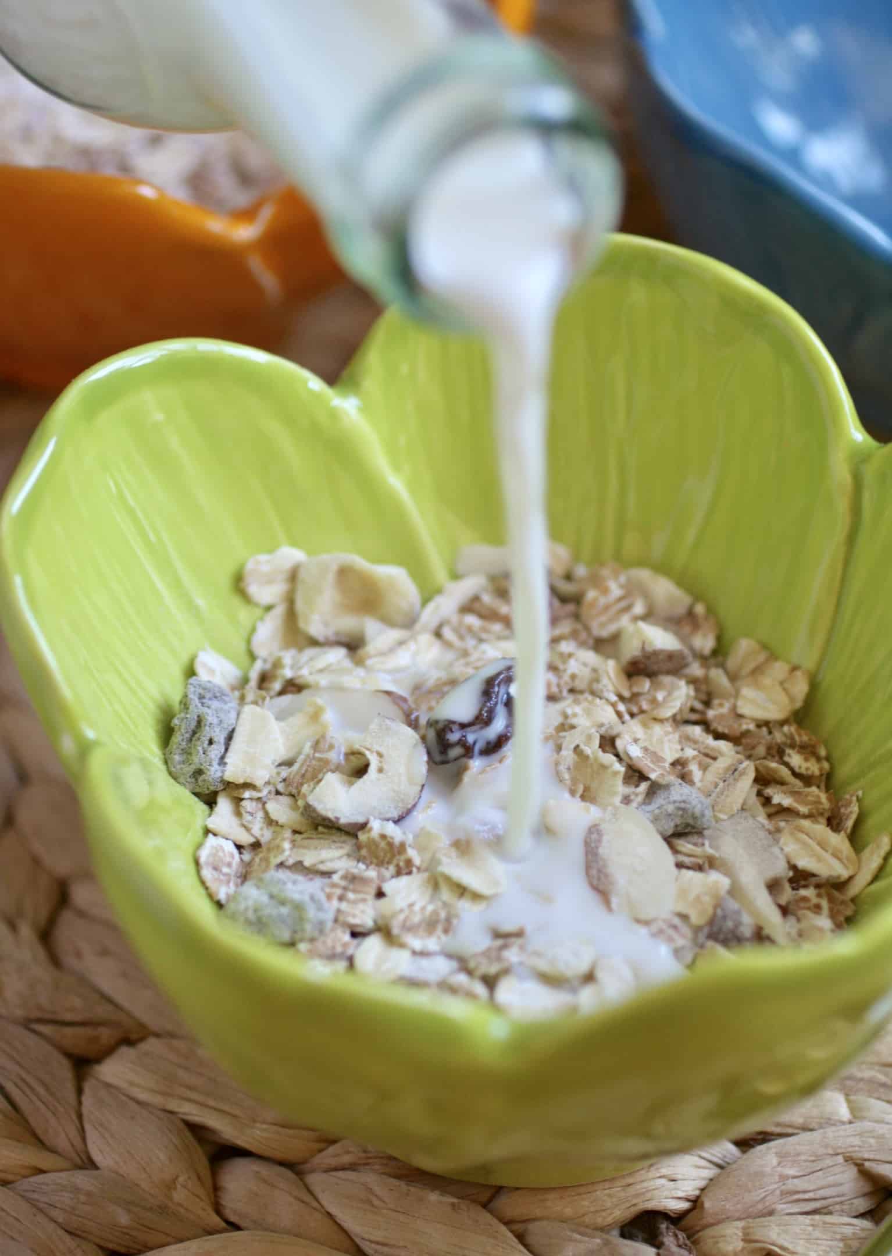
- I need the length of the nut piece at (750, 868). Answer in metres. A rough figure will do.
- about 0.02 m
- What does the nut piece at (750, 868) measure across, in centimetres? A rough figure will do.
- about 1 cm
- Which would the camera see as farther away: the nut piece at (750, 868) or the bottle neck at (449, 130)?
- the nut piece
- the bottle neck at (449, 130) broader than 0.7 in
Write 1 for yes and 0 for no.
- 1
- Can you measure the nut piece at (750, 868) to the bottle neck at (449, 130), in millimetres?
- about 120 mm
